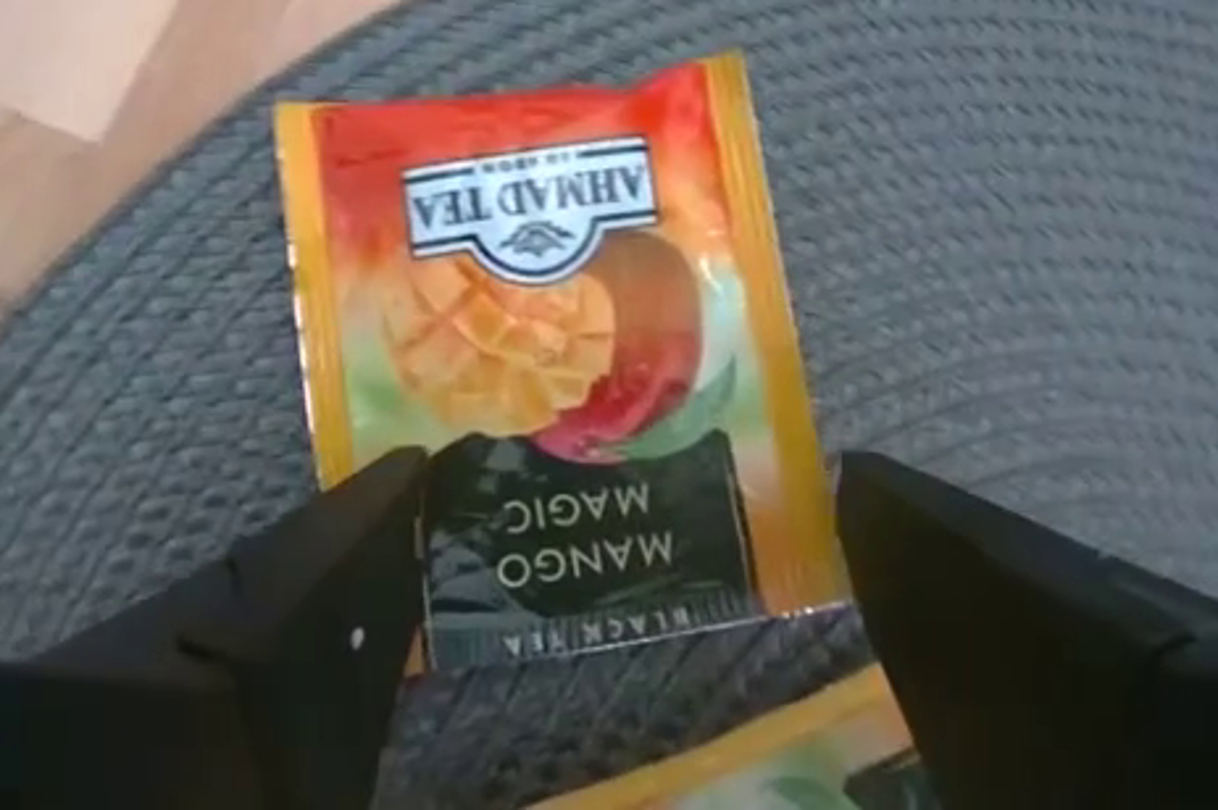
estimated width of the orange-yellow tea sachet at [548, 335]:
6 centimetres
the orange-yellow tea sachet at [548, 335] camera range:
11 centimetres
